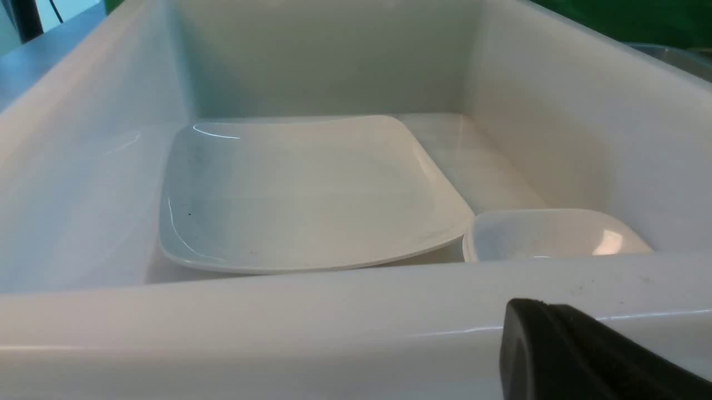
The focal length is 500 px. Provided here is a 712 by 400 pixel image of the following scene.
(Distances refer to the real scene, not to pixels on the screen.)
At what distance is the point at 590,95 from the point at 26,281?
0.394 meters

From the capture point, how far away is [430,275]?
0.142 metres

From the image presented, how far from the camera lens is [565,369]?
0.259 ft

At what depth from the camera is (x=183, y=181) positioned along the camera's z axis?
0.446 meters

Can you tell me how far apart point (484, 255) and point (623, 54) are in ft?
0.624

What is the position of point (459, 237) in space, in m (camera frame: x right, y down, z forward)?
(0.073, 0.023, 0.363)

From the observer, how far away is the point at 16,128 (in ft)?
0.745

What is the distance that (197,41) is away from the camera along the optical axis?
0.530m

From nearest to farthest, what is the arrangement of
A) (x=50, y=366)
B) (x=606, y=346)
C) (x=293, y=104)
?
(x=606, y=346) → (x=50, y=366) → (x=293, y=104)

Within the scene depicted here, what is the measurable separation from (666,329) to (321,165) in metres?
0.382

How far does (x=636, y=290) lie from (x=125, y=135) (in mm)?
328

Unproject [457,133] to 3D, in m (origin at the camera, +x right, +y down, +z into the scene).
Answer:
(0.114, -0.084, 0.577)

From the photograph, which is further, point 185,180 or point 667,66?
point 185,180

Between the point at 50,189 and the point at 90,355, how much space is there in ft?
0.489

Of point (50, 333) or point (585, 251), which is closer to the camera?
point (50, 333)

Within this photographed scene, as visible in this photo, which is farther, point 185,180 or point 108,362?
point 185,180

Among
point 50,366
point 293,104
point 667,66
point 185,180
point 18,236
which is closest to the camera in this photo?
point 50,366

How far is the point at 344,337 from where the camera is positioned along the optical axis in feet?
0.410

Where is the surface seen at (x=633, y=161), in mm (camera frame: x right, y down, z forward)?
(194, -31, 356)

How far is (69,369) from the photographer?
120 mm

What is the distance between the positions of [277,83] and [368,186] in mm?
194

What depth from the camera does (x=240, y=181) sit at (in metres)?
0.454

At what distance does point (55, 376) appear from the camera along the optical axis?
4.73 inches
